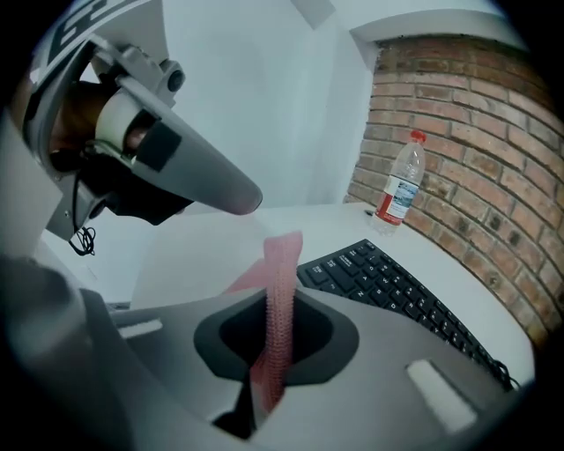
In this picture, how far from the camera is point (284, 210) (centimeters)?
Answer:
Roughly 28.9 cm
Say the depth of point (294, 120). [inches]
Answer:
Roughly 14.0 in
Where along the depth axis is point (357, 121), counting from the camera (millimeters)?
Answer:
Roughly 397 mm
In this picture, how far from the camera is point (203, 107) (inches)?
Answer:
Roughly 10.2 in
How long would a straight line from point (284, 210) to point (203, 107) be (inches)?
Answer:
Roughly 14.0 in
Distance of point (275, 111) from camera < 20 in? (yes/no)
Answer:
Yes
